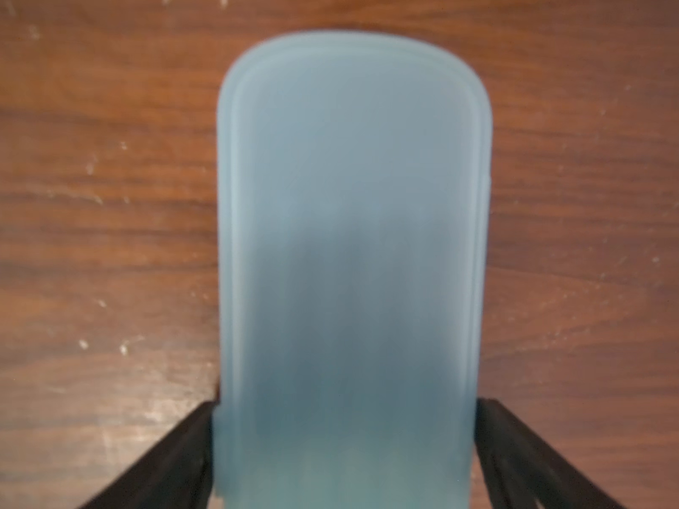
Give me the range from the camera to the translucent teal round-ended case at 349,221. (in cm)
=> approximately 8.2 cm
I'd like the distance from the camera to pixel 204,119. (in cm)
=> approximately 8.7 cm
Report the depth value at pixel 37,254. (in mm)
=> approximately 83 mm
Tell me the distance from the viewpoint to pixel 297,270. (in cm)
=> approximately 8.1 cm
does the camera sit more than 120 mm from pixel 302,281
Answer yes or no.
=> no
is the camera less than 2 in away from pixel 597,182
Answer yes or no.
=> no
